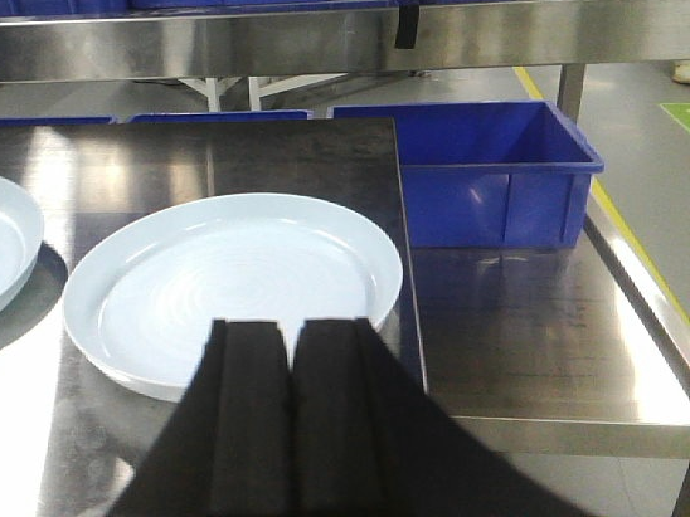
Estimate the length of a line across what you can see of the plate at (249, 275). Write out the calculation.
Real span ≈ 18.0 cm
Opposite edges: (73, 340), (379, 228)
Span in the image = √((379 - 73)² + (340 - 228)²) = 326 px
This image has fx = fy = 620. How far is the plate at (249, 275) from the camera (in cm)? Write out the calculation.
Distance from the camera = focal length · real span / span in the image = 620 · 18.0 / 326 = 34.2 cm
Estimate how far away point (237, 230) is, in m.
0.412
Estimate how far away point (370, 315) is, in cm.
31.4
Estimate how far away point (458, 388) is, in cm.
83.7
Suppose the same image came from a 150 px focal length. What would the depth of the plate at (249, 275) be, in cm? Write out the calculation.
Distance from the camera = focal length · real span / span in the image = 150 · 18.0 / 326 = 8.3 cm
